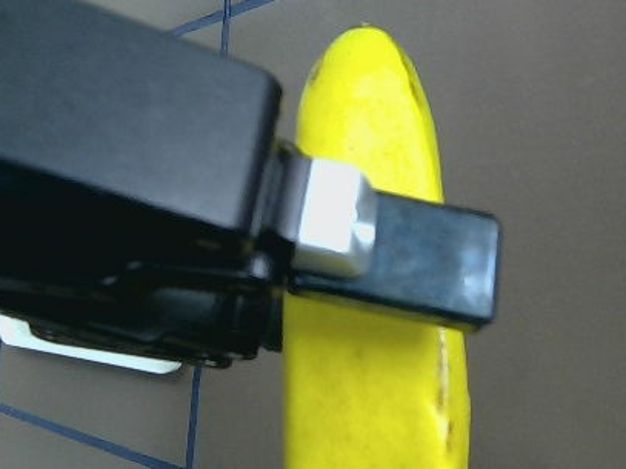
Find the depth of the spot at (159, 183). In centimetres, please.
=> 9.4
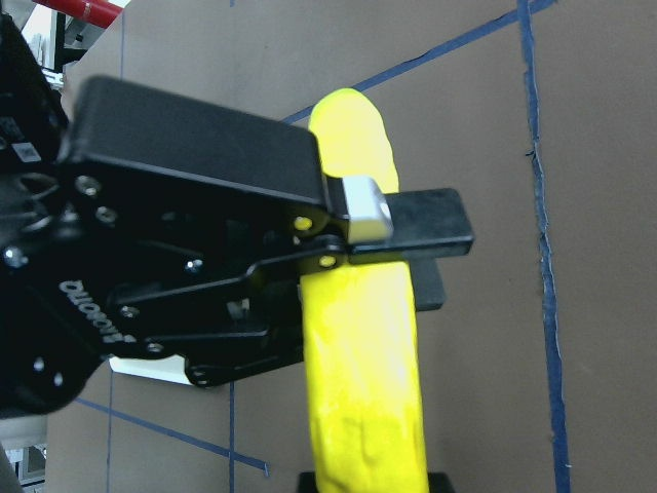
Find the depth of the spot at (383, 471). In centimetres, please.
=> 11.4
